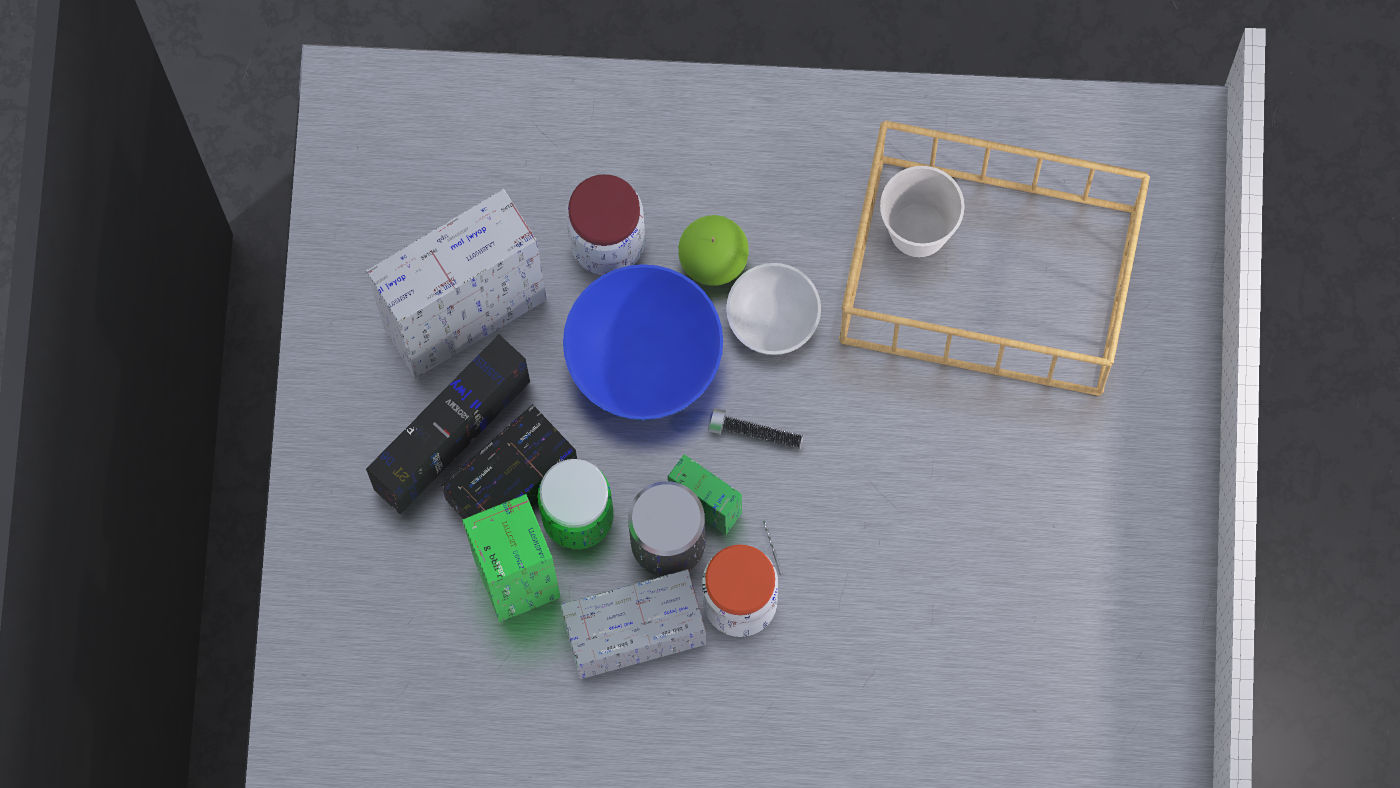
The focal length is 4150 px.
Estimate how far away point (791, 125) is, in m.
4.21
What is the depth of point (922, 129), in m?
4.08
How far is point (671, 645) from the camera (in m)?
4.03
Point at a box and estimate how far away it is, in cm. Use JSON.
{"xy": [458, 283], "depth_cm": 395.1}
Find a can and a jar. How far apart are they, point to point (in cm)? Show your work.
Can: pixel (667, 528), depth ≈ 399.6 cm
Jar: pixel (740, 590), depth ≈ 397.8 cm
Difference in the image plane ≈ 9.2 cm
Depth difference = 399.6 − 397.8 = 1.8 cm
Distance = √(difference in the image plane² + depth difference²) = √(9.2² + 1.8²) = 9.4 cm
